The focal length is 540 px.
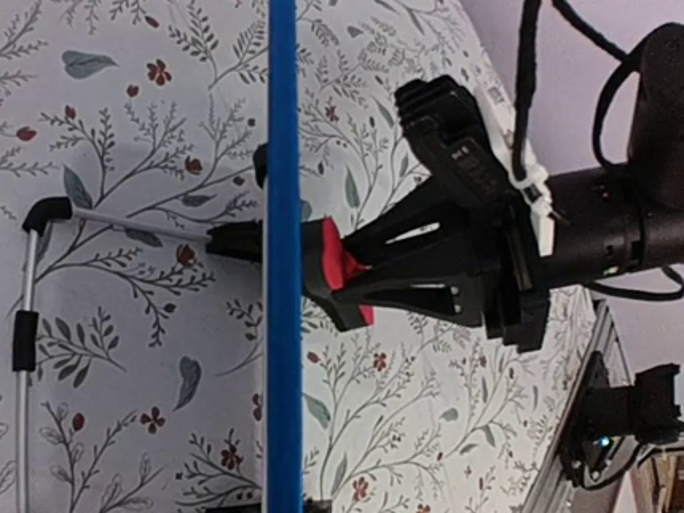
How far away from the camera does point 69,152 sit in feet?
0.792

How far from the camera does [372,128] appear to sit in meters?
0.428

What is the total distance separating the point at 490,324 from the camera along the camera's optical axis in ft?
0.875

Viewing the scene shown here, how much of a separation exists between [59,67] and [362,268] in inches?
7.68

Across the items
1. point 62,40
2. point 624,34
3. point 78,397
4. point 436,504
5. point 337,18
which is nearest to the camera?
point 78,397

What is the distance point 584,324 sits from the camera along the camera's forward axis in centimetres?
68.5

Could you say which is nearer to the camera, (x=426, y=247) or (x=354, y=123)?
(x=426, y=247)

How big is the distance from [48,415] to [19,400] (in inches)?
0.58

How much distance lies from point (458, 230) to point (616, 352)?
25.79 inches

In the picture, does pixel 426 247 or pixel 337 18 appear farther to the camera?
pixel 337 18

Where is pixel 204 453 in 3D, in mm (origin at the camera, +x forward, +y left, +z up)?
(259, 68, -101)

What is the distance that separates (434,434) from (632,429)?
1.076ft

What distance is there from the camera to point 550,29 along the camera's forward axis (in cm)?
63.7

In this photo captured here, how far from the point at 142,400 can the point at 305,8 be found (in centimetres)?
32.0

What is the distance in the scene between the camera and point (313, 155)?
1.208ft

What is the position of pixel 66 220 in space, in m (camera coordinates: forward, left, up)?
(0.233, 0.130, 0.017)

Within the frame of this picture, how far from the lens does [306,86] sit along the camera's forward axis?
382 millimetres

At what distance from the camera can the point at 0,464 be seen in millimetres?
186

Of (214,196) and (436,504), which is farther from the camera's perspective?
(436,504)

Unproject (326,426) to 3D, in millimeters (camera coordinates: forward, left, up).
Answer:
(322, 9, -104)

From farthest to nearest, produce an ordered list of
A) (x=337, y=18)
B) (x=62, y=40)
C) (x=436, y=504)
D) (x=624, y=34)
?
1. (x=624, y=34)
2. (x=337, y=18)
3. (x=436, y=504)
4. (x=62, y=40)

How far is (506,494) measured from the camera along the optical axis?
459 millimetres

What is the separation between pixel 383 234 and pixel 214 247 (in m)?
0.091
